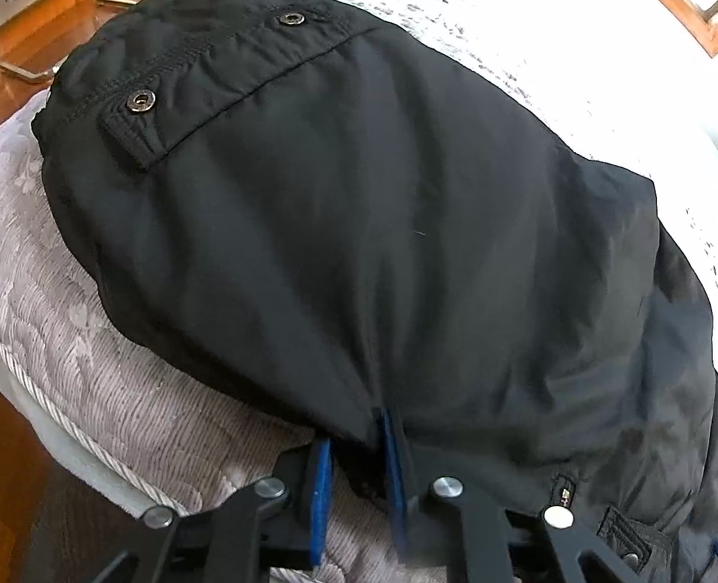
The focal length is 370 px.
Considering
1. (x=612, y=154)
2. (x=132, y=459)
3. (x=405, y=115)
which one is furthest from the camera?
(x=612, y=154)

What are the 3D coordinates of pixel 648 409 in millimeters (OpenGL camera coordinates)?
(180, -66, -164)

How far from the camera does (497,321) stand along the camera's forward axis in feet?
0.51

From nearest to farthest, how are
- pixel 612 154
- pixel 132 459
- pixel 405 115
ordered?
pixel 132 459, pixel 405 115, pixel 612 154

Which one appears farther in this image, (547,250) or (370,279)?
(547,250)

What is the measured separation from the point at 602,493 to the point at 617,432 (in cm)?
3.6

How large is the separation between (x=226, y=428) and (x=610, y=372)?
19.7 centimetres

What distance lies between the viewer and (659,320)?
0.19 meters

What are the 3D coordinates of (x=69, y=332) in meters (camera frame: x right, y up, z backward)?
(-0.121, -0.013, -0.116)

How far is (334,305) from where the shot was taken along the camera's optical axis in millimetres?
129

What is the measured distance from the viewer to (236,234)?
12.4cm

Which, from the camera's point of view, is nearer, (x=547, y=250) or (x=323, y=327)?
(x=323, y=327)

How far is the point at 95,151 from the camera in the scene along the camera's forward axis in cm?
12.1

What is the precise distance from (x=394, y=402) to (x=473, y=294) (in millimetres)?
59

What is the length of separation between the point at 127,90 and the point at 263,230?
0.10 m

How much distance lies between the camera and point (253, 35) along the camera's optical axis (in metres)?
0.15

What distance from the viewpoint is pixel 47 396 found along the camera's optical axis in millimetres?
105

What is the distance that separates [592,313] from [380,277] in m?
0.12

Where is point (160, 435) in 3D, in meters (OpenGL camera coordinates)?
(-0.076, -0.053, -0.116)

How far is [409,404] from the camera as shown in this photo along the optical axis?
13.1cm

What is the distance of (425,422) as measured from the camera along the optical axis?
0.13 metres

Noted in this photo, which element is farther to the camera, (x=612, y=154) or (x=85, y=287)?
(x=612, y=154)
